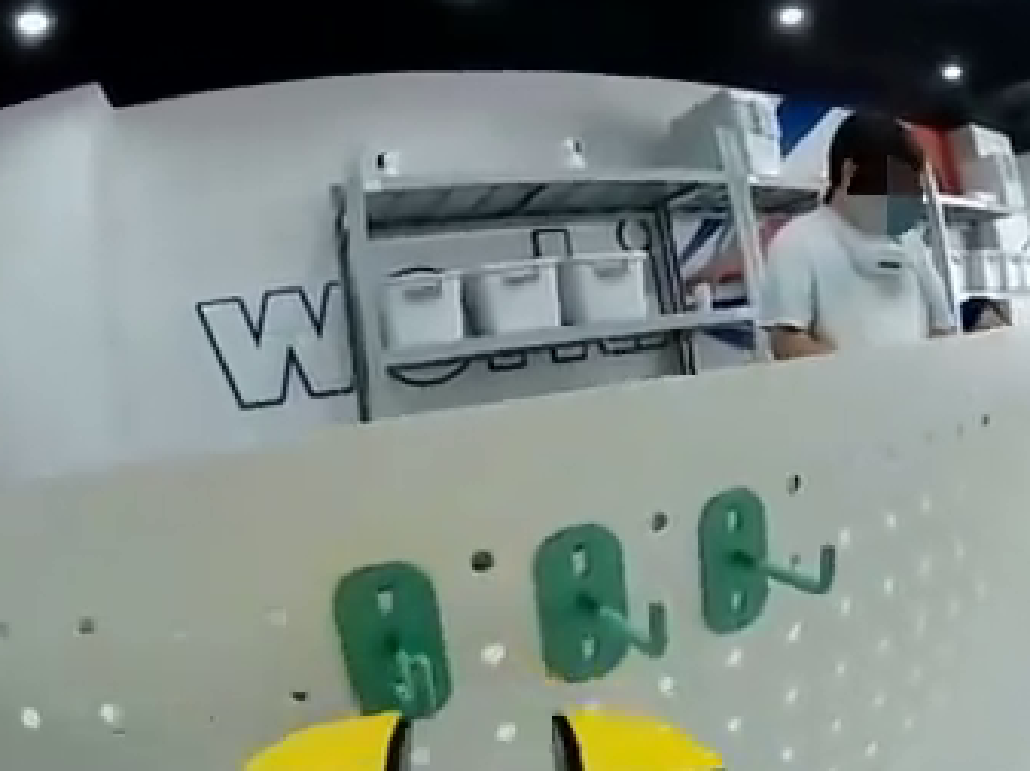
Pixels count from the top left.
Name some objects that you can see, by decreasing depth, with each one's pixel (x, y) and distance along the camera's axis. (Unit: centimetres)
1. gray metal shelf: [394, 205]; 215.4 cm
2. white storage bin: [595, 287]; 214.3 cm
3. white storage bin: [510, 297]; 211.4 cm
4. white storage bin: [422, 309]; 207.1 cm

